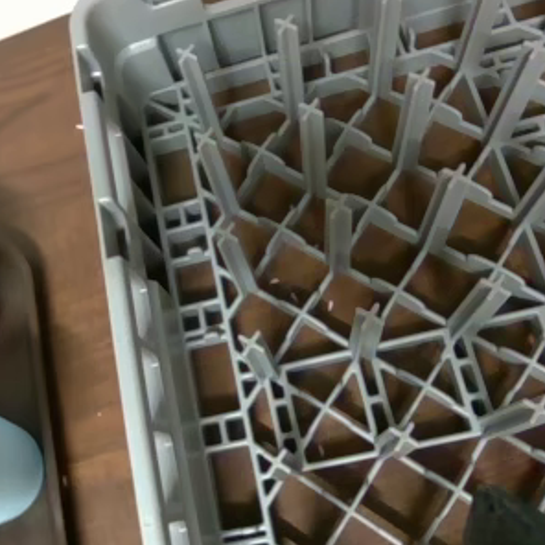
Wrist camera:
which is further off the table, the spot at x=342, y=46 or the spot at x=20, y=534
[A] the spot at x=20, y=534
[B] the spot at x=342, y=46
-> [B] the spot at x=342, y=46
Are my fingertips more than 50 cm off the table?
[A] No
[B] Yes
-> [A] No
